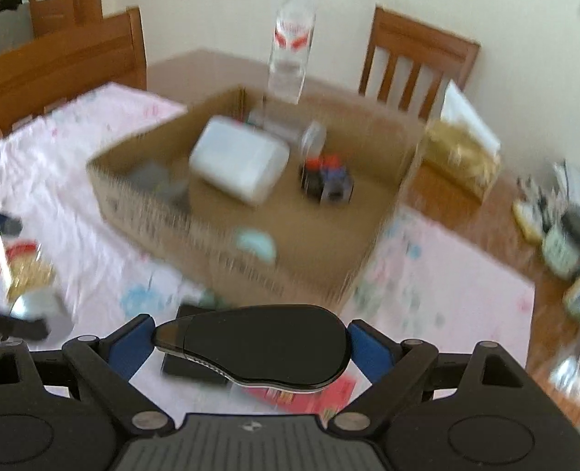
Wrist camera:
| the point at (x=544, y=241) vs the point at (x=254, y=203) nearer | the point at (x=254, y=203) |
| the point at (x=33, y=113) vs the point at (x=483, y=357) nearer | the point at (x=483, y=357) |
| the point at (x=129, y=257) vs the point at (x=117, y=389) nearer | the point at (x=117, y=389) |
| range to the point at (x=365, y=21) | 106.6 centimeters |
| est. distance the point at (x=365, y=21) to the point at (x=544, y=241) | 104.1 centimeters |
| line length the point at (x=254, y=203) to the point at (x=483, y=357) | 27.5 centimeters |
